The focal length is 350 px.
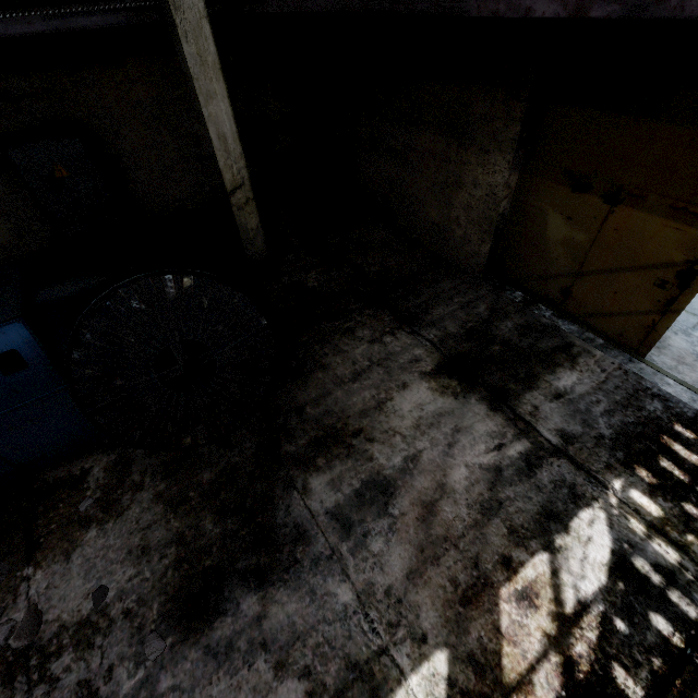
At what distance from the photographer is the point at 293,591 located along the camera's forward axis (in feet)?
11.1

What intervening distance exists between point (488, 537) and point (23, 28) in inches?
322

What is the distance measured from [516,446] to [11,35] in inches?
318

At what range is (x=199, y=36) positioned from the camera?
4.86 m

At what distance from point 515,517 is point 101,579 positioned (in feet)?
14.2

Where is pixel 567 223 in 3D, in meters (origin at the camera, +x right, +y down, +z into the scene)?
(3.22, -1.86, 5.14)

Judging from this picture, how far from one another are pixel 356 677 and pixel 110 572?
8.67 feet

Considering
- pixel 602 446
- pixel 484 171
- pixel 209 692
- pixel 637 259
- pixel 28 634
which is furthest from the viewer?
pixel 484 171

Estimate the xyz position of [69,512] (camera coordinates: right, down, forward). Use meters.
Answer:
(-3.24, 1.89, 4.05)

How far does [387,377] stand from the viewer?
5133 millimetres

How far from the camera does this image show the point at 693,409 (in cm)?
448

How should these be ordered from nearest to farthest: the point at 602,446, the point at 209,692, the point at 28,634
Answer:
the point at 209,692
the point at 28,634
the point at 602,446

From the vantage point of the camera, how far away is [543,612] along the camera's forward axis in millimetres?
3160

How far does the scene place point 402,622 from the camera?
125 inches

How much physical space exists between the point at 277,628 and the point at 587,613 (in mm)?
2802

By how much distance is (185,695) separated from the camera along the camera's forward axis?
115 inches

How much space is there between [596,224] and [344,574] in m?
5.43

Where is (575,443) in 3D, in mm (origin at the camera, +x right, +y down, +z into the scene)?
(2761, 1151, 4258)

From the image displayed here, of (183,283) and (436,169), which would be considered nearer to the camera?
(183,283)

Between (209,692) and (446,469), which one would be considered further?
(446,469)

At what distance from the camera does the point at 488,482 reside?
3994 mm

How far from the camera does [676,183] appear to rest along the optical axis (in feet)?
12.9
